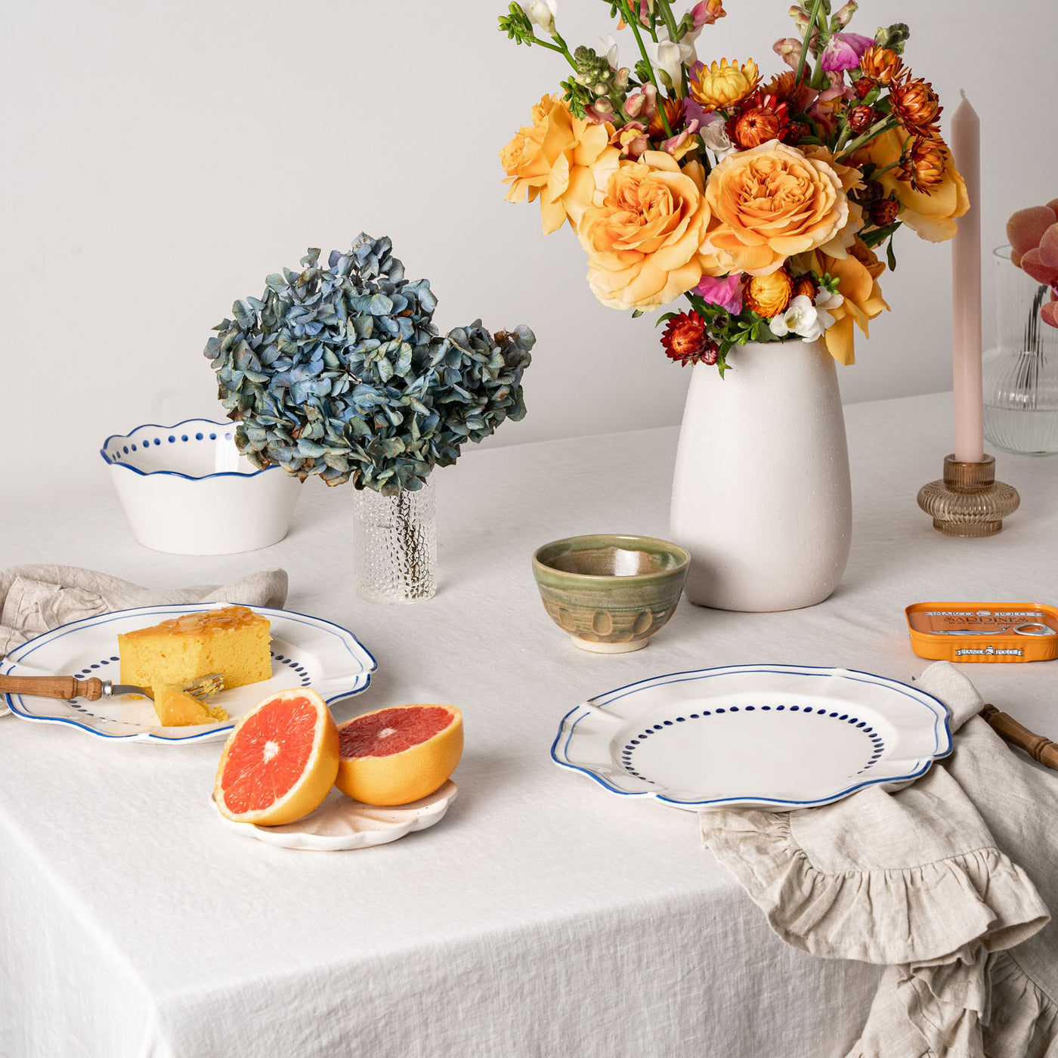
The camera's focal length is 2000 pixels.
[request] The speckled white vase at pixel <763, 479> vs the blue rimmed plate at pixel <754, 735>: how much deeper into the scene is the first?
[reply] roughly 0.2 m
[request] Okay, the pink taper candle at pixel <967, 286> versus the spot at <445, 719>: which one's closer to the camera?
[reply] the spot at <445, 719>
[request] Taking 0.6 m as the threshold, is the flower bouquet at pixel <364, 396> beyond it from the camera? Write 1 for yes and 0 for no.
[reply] 1
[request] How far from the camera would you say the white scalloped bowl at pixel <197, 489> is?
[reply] roughly 1.7 m
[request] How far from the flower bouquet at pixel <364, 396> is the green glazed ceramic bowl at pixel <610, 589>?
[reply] roughly 0.2 m
